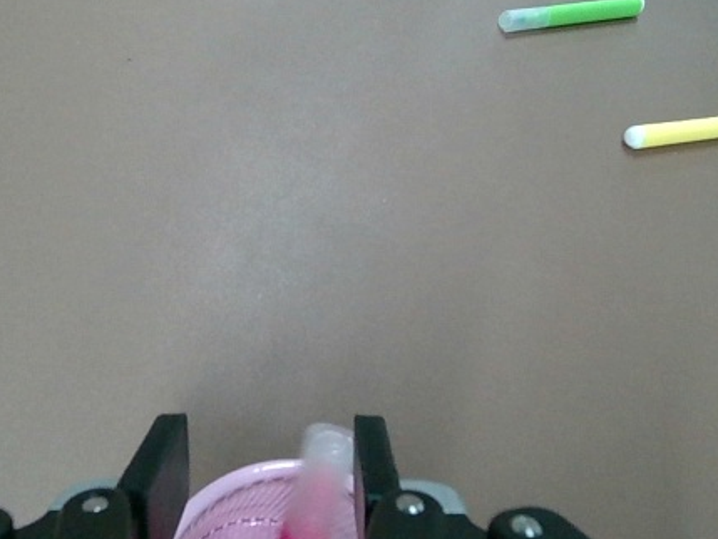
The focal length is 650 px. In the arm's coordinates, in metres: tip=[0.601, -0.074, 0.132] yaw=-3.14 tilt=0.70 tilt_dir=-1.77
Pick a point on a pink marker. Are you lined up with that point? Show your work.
Pink marker: at (325, 474)
Spot straight below the gripper: (252, 513)
Gap right in the image ≈ 0.020 m
Gap up in the image ≈ 0.008 m
Image right, in the arm's axes = (cos(yaw), sin(yaw)) = (cos(-3.14), sin(-3.14)) = (-1.000, -0.002)
Image up, in the arm's axes = (-sin(yaw), cos(yaw)) = (0.002, -1.000)
Move = gap right × image right + gap up × image up = 0.020 × (-1.000, -0.002) + 0.008 × (0.002, -1.000) = (-0.020, -0.008) m
New position = tip + move = (0.601, -0.074) + (-0.020, -0.008) = (0.581, -0.082) m
Distance to move = √((-0.020)² + (-0.008)²) = 0.022 m
Lined up (within 0.02 m)? 0.022 ≥ 0.02, so no
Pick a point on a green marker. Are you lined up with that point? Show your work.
Green marker: at (517, 20)
Spot straight below the gripper: (252, 513)
Gap right in the image ≈ 0.189 m
Gap up in the image ≈ 0.353 m
Image right, in the arm's axes = (cos(yaw), sin(yaw)) = (cos(-3.14), sin(-3.14)) = (-1.000, -0.002)
Image up, in the arm's axes = (-sin(yaw), cos(yaw)) = (0.002, -1.000)
Move = gap right × image right + gap up × image up = 0.189 × (-1.000, -0.002) + 0.353 × (0.002, -1.000) = (-0.188, -0.353) m
New position = tip + move = (0.601, -0.074) + (-0.188, -0.353) = (0.413, -0.427) m
Distance to move = √((-0.188)² + (-0.353)²) = 0.400 m
Lined up (within 0.02 m)? 0.400 ≥ 0.02, so no
